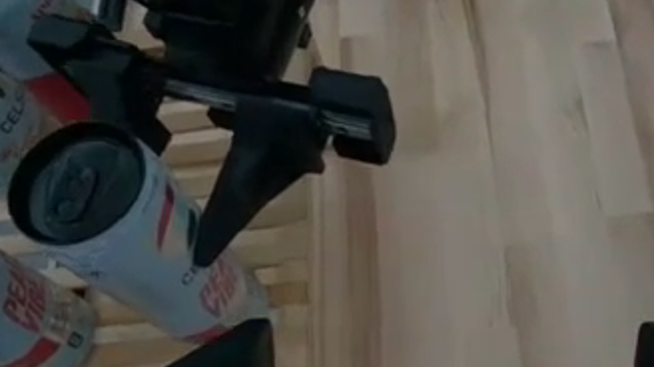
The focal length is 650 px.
Is the white canned beverage @ (100, 206) to the gripper's left or to its right?
left
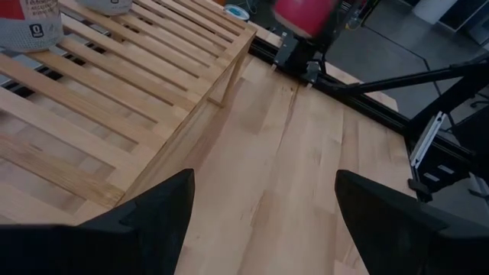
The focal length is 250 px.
Is the white canned beverage @ (31, 26) to the gripper's left or to its right?
left
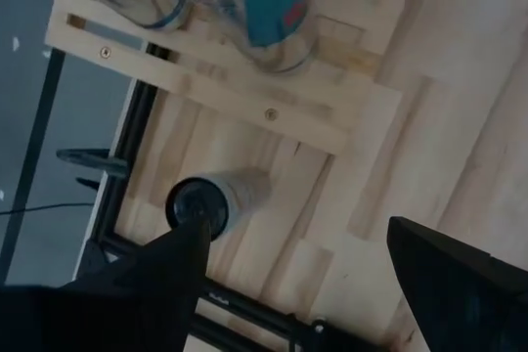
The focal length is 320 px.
Is the white canned beverage @ (159, 15) to the gripper's left or to its right?
left
